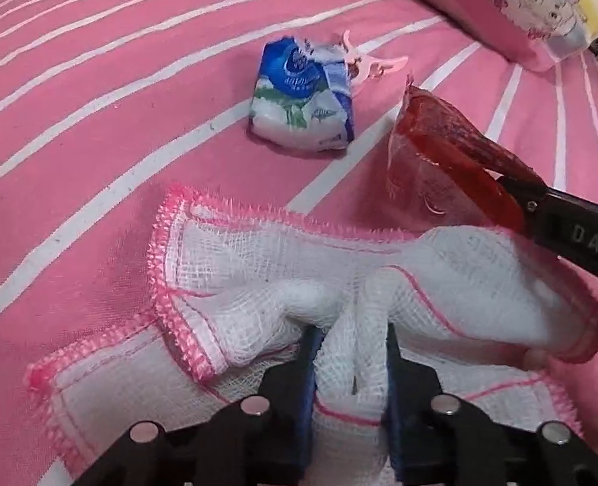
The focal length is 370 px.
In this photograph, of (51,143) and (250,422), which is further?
(51,143)

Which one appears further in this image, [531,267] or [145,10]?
[145,10]

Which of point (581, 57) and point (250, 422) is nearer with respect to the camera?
point (250, 422)

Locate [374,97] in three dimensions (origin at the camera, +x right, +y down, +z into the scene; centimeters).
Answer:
(5.1, -10.2, 23.7)

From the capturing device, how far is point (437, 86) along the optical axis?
0.896 ft

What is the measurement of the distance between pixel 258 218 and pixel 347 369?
0.259 ft

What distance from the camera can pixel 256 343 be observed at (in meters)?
0.112

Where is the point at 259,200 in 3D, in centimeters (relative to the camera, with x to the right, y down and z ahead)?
(-1.8, -1.9, 16.4)

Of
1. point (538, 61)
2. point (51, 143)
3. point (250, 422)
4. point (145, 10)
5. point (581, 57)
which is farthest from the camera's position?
point (581, 57)

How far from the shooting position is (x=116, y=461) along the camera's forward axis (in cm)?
5.9

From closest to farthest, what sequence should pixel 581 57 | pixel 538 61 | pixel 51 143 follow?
pixel 51 143, pixel 538 61, pixel 581 57

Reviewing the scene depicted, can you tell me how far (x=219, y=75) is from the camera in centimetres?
21.4

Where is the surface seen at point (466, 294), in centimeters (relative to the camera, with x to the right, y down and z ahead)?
(5.7, 1.8, 11.6)

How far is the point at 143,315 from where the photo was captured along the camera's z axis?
122 mm

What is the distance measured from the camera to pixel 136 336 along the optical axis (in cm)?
11.5

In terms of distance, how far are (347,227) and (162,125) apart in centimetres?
11.2

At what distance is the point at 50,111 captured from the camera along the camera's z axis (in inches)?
6.70

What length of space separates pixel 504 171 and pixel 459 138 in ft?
0.080

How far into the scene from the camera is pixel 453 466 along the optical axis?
5.7 centimetres

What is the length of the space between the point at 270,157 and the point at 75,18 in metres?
0.258

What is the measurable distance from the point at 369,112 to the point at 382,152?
0.129 feet

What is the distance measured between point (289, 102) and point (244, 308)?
4.61 inches

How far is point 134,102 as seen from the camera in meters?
0.186
